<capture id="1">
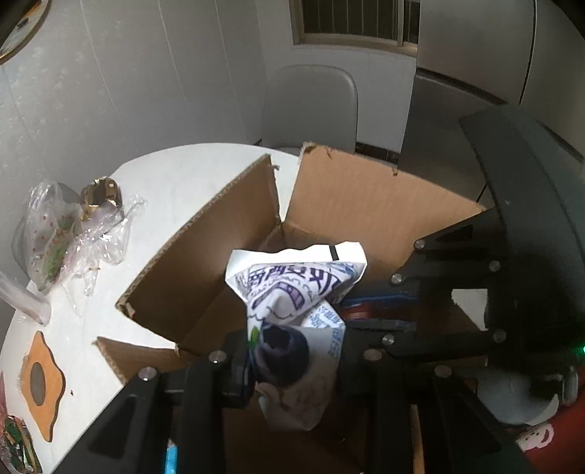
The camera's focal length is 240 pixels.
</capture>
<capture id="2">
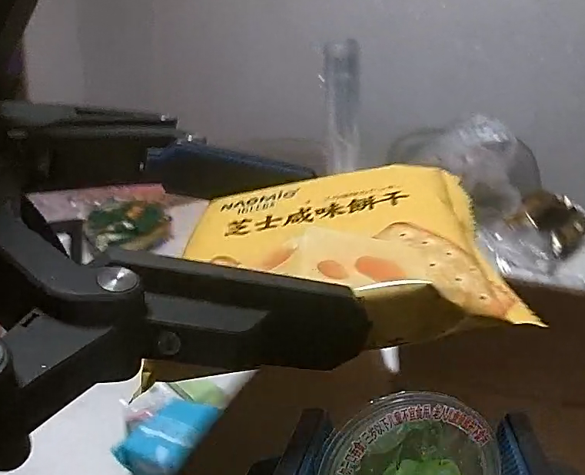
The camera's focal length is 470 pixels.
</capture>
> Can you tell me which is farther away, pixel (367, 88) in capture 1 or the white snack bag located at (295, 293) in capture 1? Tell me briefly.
Pixel (367, 88) in capture 1 is the more distant one.
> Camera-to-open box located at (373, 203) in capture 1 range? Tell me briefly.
Estimated at 164mm.
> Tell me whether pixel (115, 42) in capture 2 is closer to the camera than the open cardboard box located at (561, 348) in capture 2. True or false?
False
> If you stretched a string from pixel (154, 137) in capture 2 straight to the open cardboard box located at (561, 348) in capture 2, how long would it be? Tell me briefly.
Somewhere around 196mm.
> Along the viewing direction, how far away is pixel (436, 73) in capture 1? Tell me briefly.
Around 596mm.
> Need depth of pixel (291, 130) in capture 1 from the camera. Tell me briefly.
Depth: 983mm.
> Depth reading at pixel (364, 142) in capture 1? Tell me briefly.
The camera is 1766mm from pixel (364, 142) in capture 1.
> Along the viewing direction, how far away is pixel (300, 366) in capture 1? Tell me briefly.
81mm or so.
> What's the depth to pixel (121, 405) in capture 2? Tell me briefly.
421mm from the camera.
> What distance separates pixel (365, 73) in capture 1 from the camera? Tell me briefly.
Maybe 1301mm.
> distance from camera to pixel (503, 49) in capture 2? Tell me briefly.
Somewhere near 1045mm.
